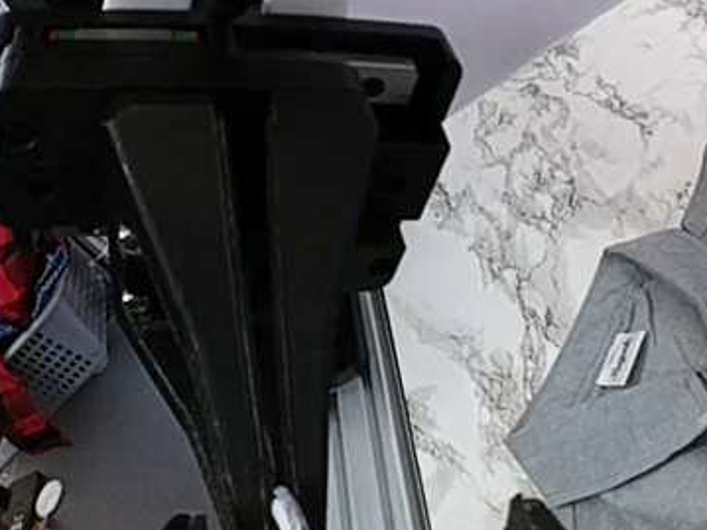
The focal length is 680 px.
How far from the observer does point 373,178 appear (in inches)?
6.32

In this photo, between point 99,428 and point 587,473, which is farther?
point 99,428

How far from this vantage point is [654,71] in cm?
47.4

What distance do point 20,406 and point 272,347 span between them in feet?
2.036

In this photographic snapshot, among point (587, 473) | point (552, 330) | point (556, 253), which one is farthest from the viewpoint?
point (556, 253)

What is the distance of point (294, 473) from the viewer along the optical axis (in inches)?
3.98

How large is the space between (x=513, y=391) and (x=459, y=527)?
3.36 inches

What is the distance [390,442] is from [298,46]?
32.2 cm

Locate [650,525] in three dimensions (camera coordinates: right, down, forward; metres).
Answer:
(0.129, 0.115, 0.264)

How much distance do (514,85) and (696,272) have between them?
0.307 meters

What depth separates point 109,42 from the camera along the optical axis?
11.8cm

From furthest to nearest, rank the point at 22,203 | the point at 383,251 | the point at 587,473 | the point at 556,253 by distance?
the point at 556,253 > the point at 587,473 > the point at 383,251 > the point at 22,203

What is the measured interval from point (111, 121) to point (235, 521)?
6.9 centimetres

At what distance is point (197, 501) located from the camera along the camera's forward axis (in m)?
0.488

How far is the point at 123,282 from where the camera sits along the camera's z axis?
5.55 inches

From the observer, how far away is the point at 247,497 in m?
0.098

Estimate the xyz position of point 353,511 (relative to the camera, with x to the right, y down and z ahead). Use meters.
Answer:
(0.000, 0.150, 0.397)

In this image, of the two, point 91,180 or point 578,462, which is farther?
point 578,462

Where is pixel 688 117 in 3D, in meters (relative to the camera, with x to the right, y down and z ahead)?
(0.232, -0.098, 0.423)

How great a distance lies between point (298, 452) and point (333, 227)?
38 millimetres

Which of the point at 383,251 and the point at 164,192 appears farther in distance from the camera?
the point at 383,251

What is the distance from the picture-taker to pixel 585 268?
0.406 meters

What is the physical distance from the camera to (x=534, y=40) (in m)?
0.651
